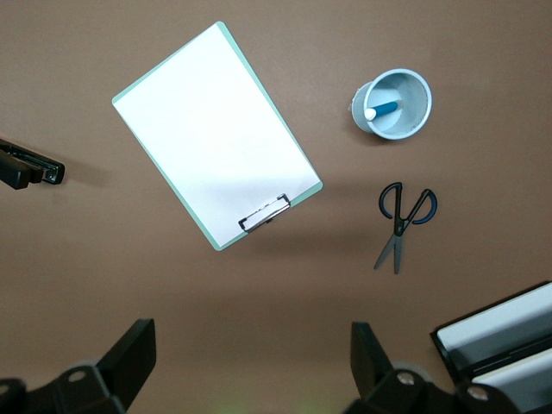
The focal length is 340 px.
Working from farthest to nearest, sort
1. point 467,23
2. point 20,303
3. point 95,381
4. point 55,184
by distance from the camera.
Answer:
point 20,303
point 55,184
point 467,23
point 95,381

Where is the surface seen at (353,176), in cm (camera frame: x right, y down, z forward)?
(12.6, -5.4, 55.9)

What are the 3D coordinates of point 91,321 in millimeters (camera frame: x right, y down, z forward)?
(-358, 217, 637)

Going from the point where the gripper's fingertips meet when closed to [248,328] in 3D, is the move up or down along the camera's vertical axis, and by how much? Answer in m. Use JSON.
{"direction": "down", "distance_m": 0.166}

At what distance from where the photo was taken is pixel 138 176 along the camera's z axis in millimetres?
570

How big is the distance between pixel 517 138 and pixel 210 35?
1.700 feet

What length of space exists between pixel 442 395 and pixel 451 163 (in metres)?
0.52

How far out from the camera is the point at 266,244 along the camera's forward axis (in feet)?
1.94

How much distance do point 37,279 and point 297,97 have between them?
581 millimetres

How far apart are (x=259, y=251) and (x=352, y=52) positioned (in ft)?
1.19

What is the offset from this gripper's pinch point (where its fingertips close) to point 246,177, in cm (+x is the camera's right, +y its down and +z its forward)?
(-4.3, -11.2, 39.9)

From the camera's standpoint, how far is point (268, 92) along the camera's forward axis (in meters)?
0.53

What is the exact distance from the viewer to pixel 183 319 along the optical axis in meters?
0.63

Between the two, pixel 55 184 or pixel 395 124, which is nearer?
pixel 395 124

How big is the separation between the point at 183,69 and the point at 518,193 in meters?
0.59

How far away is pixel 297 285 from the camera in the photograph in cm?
60.7

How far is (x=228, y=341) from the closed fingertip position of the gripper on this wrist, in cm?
51.9

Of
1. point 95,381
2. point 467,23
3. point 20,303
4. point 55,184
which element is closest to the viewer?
point 95,381

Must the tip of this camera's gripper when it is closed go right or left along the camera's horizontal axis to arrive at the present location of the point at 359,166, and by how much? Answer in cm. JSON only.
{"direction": "right", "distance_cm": 14.6}

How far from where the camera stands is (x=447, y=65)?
51.6cm

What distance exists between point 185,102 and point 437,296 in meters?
0.56

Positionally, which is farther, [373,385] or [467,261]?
[467,261]

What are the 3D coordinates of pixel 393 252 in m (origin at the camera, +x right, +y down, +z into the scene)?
(0.203, 0.077, 0.586)

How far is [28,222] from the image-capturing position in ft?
1.95

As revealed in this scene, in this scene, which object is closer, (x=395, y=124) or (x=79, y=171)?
(x=395, y=124)

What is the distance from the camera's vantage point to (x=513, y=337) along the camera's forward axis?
58.9 centimetres

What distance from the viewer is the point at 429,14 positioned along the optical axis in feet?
1.64
